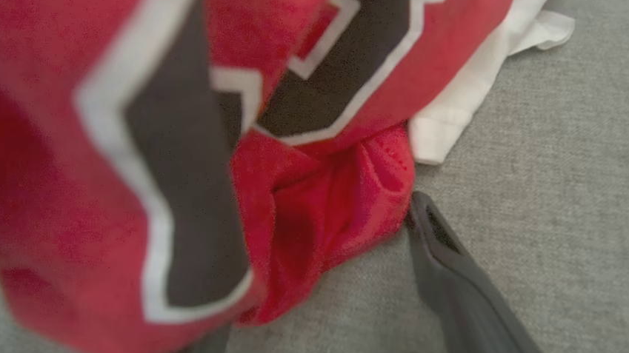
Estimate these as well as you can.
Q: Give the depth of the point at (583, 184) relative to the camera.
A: 10.2 centimeters
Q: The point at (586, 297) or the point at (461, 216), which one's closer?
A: the point at (586, 297)
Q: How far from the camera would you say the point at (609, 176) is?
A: 10.1 centimeters
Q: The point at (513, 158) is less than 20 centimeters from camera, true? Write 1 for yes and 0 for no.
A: 1
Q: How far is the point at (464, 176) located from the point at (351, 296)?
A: 5.3 centimeters
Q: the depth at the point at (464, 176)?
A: 11.2 centimeters
